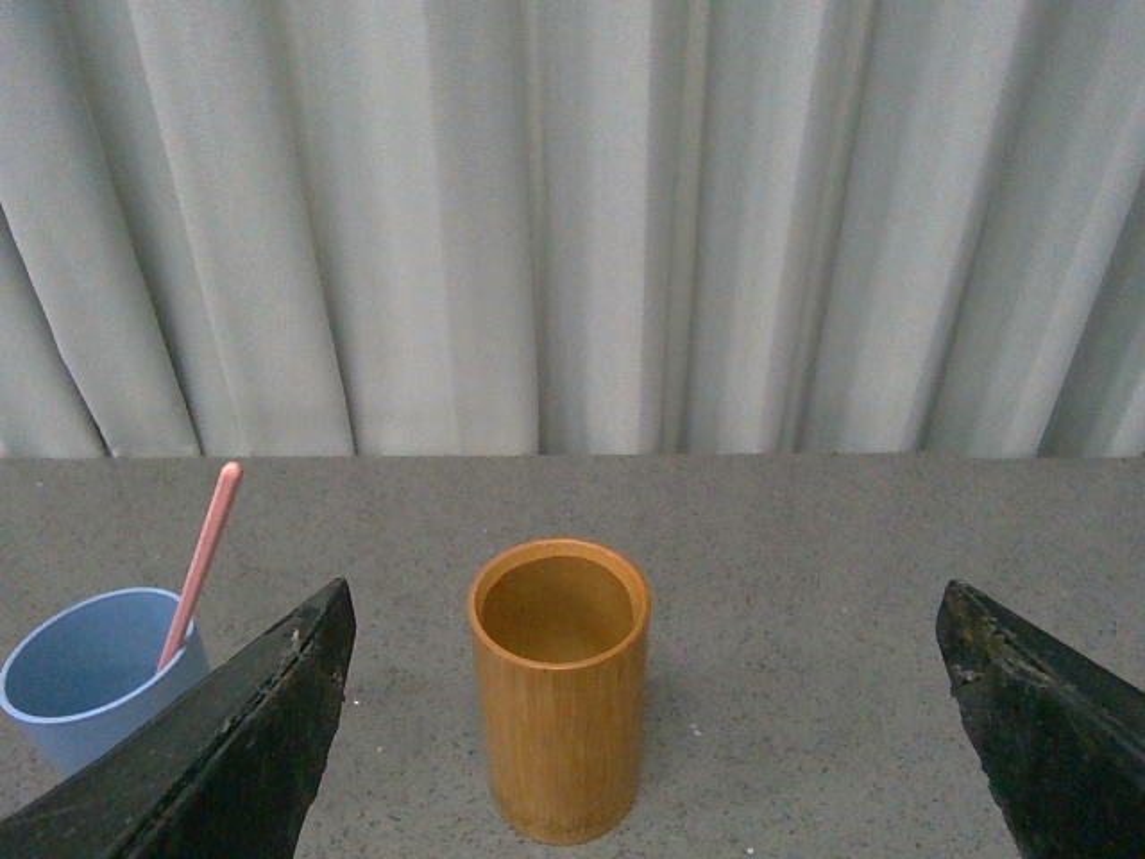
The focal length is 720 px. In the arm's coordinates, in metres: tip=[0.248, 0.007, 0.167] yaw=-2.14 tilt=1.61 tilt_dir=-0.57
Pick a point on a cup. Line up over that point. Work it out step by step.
Cup: pixel (90, 675)
Where the gripper would land: below the picture
Offset right in the picture ≈ -0.254 m
Offset up in the picture ≈ 0.174 m
Picture right, in the arm's axes = (cos(yaw), sin(yaw)) = (cos(-2.14), sin(-2.14)) = (-0.539, -0.842)
Picture up, in the arm's axes = (-sin(yaw), cos(yaw)) = (0.842, -0.539)
Move = offset right * picture right + offset up * picture up = -0.254 * (-0.539, -0.842) + 0.174 * (0.842, -0.539) = (0.283, 0.120) m
Target = tip + move = (0.248, 0.007) + (0.283, 0.120) = (0.531, 0.127) m
Distance to move = sqrt(0.283^2 + 0.120^2) = 0.307 m
Lined up already (within 0.02 m)? 0.307 >= 0.02, so no
